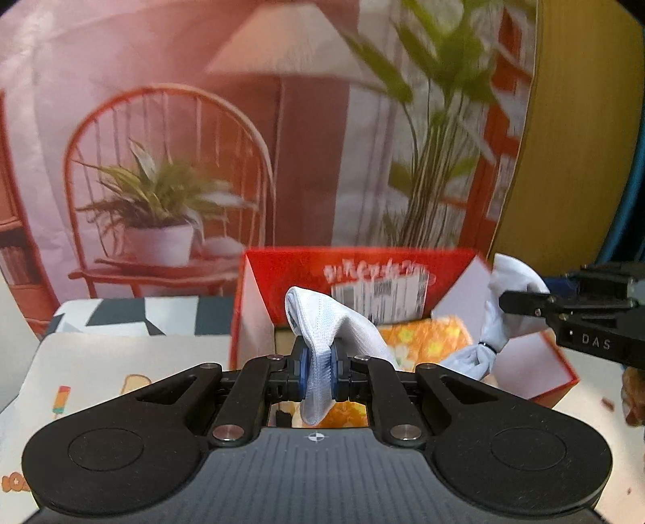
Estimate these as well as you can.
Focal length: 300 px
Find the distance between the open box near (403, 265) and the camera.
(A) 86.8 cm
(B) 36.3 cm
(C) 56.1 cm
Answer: (B) 36.3 cm
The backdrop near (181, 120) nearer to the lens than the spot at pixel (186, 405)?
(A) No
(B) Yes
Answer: (A) No
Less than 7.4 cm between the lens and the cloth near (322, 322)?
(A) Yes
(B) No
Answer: (B) No
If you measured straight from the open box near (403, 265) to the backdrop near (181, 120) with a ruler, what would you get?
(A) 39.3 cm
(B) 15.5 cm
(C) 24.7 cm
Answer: (A) 39.3 cm
